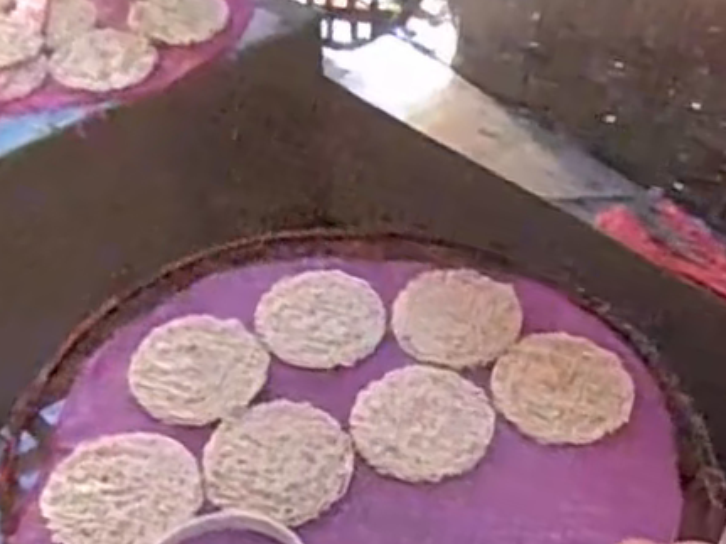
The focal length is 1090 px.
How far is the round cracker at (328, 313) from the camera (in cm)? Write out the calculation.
Edges: (253, 318), (387, 318)
Real span ≈ 8.4 cm
Span in the image = 387 - 253 = 134 px
Depth = focal length * real span / span in the image = 1090 * 8.4 / 134 = 68.3 cm
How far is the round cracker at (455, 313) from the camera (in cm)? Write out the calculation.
Edges: (389, 319), (522, 318)
Real span ≈ 8.4 cm
Span in the image = sqrt((522 - 389)^2 + (319 - 318)^2) = 133 px
Depth = focal length * real span / span in the image = 1090 * 8.4 / 133 = 68.8 cm
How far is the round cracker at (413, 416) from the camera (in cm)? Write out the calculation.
Edges: (348, 423), (496, 423)
Real span ≈ 8.5 cm
Span in the image = 496 - 348 = 148 px
Depth = focal length * real span / span in the image = 1090 * 8.5 / 148 = 62.6 cm
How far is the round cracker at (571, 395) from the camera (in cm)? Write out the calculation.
Edges: (489, 389), (635, 389)
Real span ≈ 8.6 cm
Span in the image = 635 - 489 = 146 px
Depth = focal length * real span / span in the image = 1090 * 8.6 / 146 = 64.2 cm
